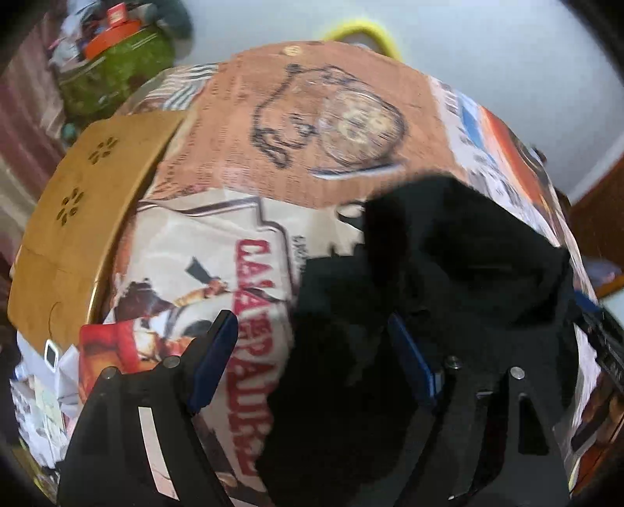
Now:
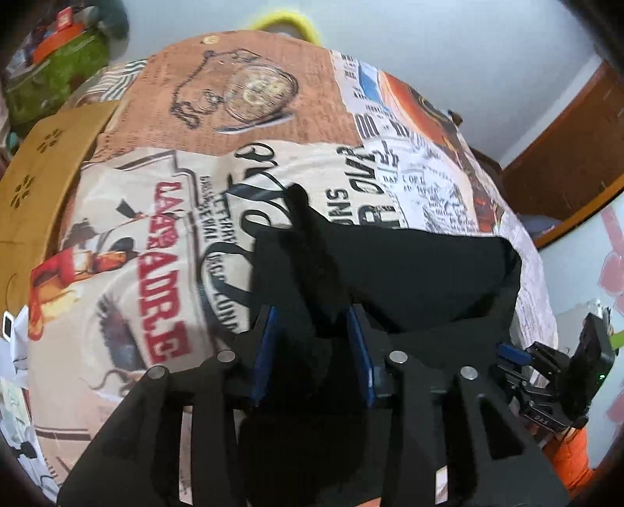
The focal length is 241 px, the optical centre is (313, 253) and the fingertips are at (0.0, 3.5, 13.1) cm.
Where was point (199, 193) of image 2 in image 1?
[292, 261]
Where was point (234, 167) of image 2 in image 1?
[338, 235]
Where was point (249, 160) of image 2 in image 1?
[357, 229]
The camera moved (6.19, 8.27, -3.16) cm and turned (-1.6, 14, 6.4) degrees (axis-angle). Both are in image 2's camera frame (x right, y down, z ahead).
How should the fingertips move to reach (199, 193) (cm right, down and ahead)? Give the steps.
Same point in image 1: (292, 261)
Lens distortion: too large to triangulate
Depth ~ 27.8 cm
Right of the camera ~ -14.8 cm
Down from the camera ~ -7.7 cm
From the fingertips = (right, down, depth) - fingertips = (-14.8, -7.7, 27.8) - (0.0, 3.5, 13.1) = (-14.8, -11.2, 14.7) cm
Between the fingers? no
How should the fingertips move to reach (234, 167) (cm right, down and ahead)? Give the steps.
Same point in image 1: (338, 235)
Lens distortion: too large to triangulate
Depth ~ 28.0 cm
Right of the camera ~ -10.0 cm
Down from the camera ~ -10.8 cm
From the fingertips = (right, down, depth) - fingertips = (-10.0, -10.8, 28.0) - (0.0, 3.5, 13.1) = (-10.0, -14.3, 14.9) cm
Between the fingers? no
